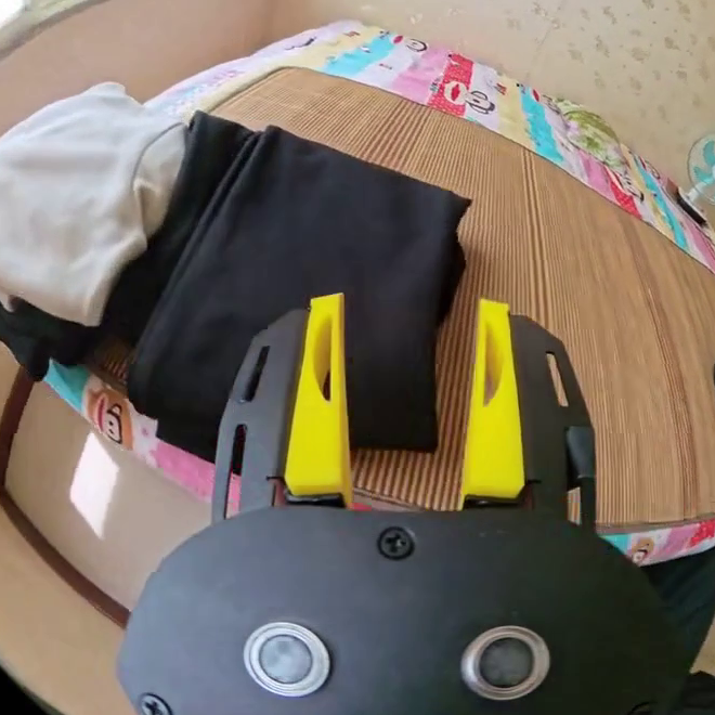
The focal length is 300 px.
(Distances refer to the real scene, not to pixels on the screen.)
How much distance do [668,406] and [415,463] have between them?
1.774ft

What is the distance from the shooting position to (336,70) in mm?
730

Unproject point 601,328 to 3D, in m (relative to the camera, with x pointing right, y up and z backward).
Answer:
(0.452, 0.037, -0.447)

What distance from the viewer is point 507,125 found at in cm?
75.1

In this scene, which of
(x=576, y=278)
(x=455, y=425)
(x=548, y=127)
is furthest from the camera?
(x=548, y=127)

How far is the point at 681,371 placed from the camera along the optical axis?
434 millimetres

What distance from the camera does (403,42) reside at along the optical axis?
1.006 metres

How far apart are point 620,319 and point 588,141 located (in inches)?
42.71

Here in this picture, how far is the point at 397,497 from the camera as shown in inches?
12.40

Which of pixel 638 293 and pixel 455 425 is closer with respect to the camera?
pixel 455 425

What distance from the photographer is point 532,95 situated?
0.990 m

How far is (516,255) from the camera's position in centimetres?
48.1

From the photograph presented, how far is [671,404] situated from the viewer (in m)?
0.397

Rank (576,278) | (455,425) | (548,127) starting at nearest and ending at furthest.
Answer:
(455,425), (576,278), (548,127)

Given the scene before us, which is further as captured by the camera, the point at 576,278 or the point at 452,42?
the point at 452,42

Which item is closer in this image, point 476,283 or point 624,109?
point 476,283

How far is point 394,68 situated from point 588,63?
1.168 m

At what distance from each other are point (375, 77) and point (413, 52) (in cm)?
58.4

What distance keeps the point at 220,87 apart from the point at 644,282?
1292 millimetres

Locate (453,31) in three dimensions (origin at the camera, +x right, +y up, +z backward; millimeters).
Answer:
(439, 1744, -960)

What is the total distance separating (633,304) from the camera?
48.9 cm

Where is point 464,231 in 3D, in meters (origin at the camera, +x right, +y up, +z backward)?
(0.186, 0.220, -0.480)

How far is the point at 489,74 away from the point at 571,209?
114.0cm
